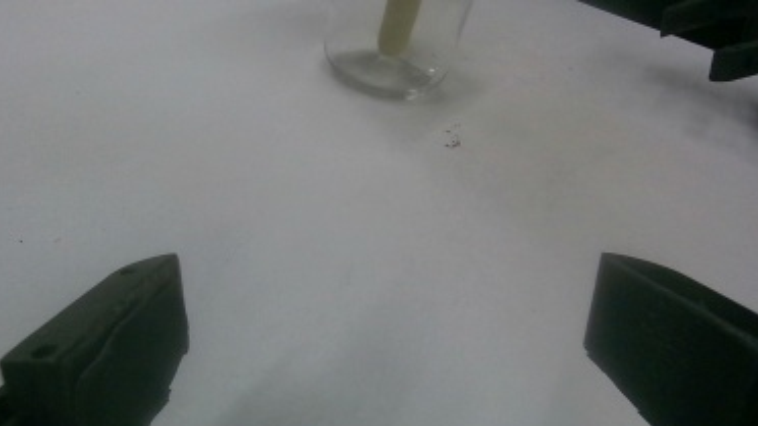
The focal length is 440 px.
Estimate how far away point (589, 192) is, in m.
0.253
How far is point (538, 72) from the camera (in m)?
0.362
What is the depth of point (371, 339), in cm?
16.1
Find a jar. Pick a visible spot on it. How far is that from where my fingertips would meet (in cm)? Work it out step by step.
Where the fingertips would meet: at (380, 274), depth ≈ 11.4 cm
Jar: at (363, 66), depth ≈ 27.1 cm
Forward = object depth − fingertip depth = 27.1 − 11.4 = 15.7 cm
Right of the fingertips ≈ 0.3 cm
Down from the fingertips ≈ -11.7 cm
Distance = √(forward² + right² + down²) = √(15.7² + 0.3² + (-11.7)²) = 19.6 cm
